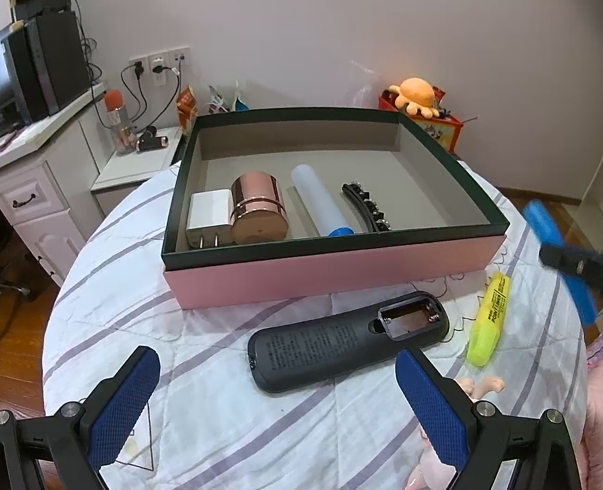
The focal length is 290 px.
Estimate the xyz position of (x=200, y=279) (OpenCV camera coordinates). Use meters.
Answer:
(-0.066, 0.022, 0.178)

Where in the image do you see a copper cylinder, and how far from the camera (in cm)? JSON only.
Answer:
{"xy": [259, 211], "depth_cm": 20.8}

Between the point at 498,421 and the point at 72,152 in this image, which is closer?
the point at 498,421

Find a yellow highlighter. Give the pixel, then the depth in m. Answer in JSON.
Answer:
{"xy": [489, 320], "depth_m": 0.189}

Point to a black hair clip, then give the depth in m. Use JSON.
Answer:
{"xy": [368, 209], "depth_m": 0.266}

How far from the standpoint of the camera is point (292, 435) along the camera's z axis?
14.3 cm

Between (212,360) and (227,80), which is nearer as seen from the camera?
(212,360)

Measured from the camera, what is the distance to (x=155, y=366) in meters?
0.095

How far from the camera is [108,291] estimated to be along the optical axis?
0.651ft

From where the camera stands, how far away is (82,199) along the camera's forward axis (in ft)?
2.396

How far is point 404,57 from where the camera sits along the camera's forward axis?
3.204 feet

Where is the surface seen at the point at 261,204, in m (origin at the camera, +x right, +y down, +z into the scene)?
(-0.030, -0.031, 0.212)

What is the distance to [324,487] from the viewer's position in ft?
0.392

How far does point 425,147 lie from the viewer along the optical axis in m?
0.318

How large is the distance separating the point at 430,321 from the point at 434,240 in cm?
5.9

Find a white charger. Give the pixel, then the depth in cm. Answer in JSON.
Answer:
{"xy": [208, 218], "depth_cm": 23.0}

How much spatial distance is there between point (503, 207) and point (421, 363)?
339 millimetres

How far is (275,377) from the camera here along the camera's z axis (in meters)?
0.160

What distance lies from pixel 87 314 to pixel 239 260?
0.469 feet

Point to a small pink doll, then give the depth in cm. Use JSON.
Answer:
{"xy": [437, 475], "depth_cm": 10.7}

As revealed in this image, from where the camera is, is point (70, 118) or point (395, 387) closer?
point (395, 387)

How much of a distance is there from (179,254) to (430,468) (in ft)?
0.653

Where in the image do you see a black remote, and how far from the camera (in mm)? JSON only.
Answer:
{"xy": [347, 341], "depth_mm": 178}
